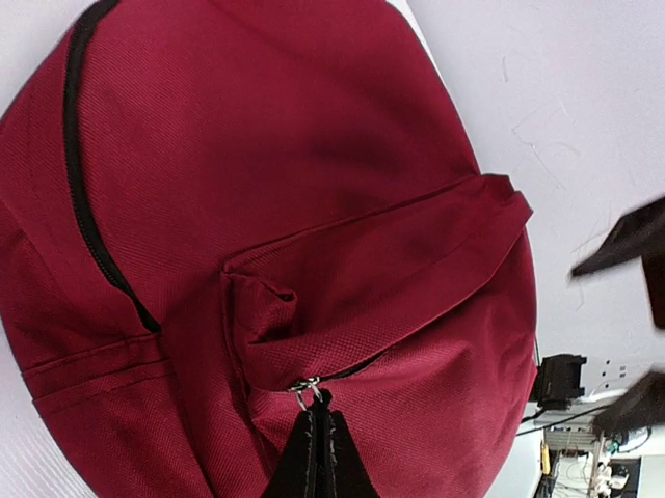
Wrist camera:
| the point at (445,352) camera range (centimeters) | 13 |
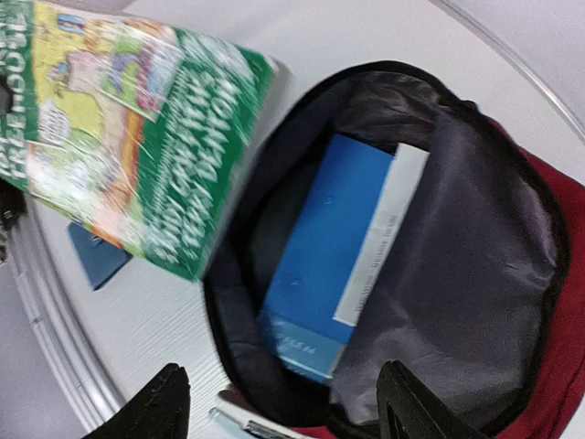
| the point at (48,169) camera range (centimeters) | 16 |
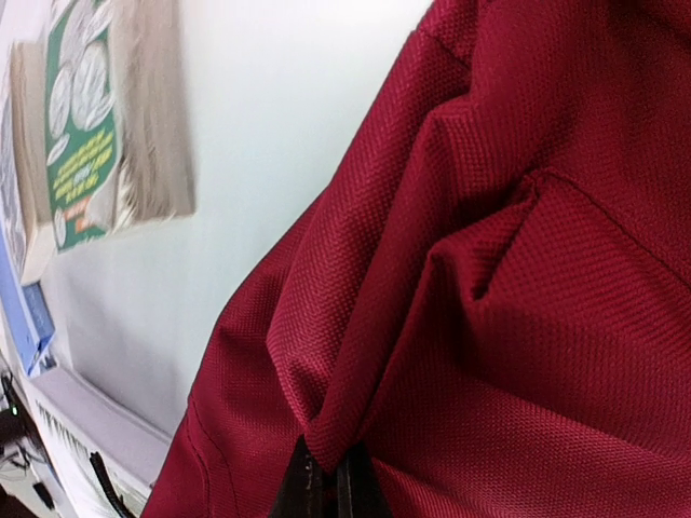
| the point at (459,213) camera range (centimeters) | 10 |
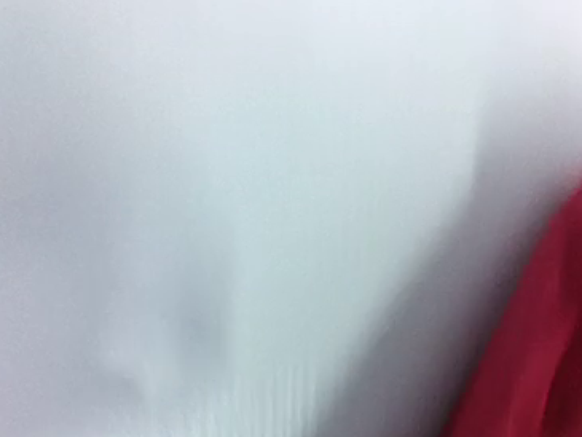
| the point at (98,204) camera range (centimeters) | 11 |
